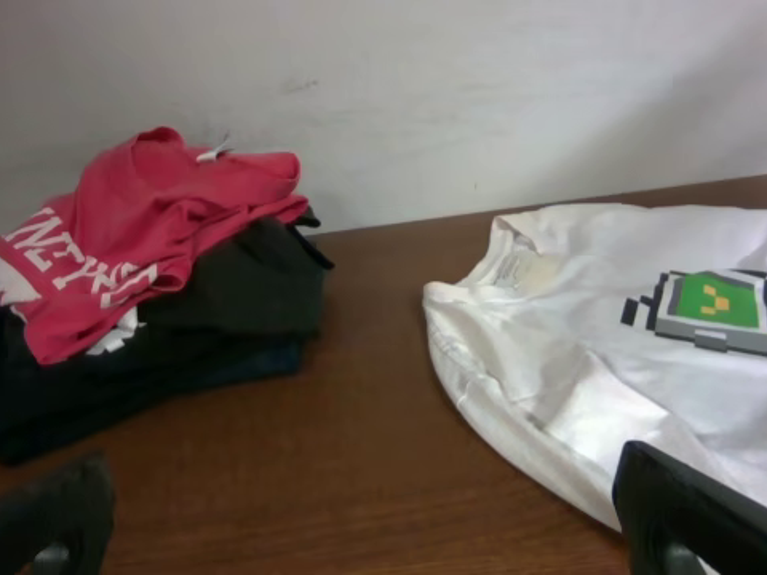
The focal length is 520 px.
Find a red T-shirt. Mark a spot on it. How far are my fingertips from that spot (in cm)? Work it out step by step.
Where the fingertips would meet: pixel (362, 472), depth ≈ 9.5 cm
Red T-shirt: pixel (104, 249), depth ≈ 38.5 cm
Ahead = object depth - fingertip depth = 38.5 - 9.5 = 29.0 cm
Right of the fingertips ≈ -19.5 cm
Down from the fingertips ≈ -6.3 cm
Total distance = √(ahead² + right² + down²) = √(29.0² + (-19.5)² + (-6.3)²) = 35.5 cm
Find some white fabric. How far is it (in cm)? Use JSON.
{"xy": [566, 382], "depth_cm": 33.3}
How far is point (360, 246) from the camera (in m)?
0.588
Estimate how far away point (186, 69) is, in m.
0.541
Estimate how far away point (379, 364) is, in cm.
40.1
